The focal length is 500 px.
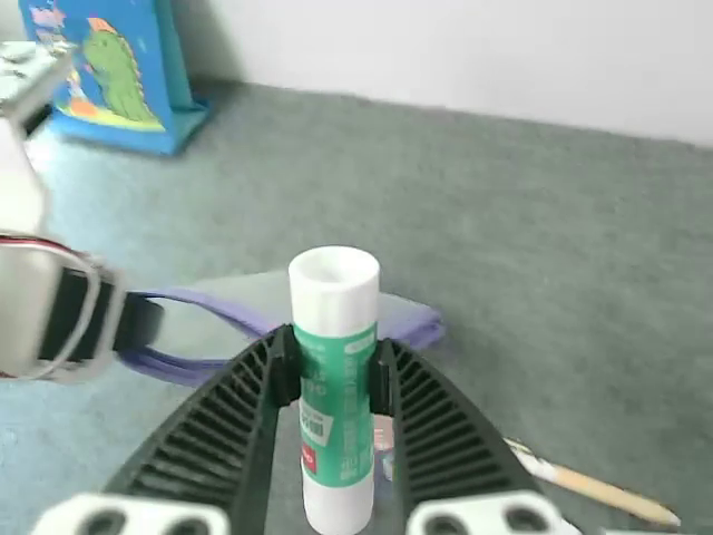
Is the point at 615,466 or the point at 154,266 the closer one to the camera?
the point at 615,466

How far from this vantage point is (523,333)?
15.08 inches

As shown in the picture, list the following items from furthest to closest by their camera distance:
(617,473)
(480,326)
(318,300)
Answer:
(480,326) → (617,473) → (318,300)

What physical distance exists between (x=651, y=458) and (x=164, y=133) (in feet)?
1.807

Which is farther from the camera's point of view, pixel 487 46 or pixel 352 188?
pixel 352 188

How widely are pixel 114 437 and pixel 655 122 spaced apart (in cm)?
53.0

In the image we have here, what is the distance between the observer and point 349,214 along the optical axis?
487 mm

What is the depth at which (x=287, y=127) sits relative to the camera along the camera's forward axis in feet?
1.895

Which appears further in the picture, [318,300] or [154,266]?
[154,266]

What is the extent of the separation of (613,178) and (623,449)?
0.777ft

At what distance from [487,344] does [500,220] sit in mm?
123

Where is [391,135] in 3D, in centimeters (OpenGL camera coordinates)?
(2.6, 14.2, -53.6)

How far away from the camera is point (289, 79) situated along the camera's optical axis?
21.59 inches

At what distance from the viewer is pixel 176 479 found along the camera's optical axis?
83 mm

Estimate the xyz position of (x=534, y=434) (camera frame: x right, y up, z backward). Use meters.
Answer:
(0.113, -0.112, -0.341)

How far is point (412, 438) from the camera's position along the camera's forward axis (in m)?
0.096

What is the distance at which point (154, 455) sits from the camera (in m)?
0.087

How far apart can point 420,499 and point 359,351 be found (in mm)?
46

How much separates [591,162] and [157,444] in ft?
1.518

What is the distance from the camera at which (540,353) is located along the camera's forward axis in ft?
1.219

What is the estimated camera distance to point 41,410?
432mm

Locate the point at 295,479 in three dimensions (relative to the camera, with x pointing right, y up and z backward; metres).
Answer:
(-0.050, -0.149, -0.354)

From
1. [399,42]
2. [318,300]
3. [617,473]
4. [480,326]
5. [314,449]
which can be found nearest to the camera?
[318,300]
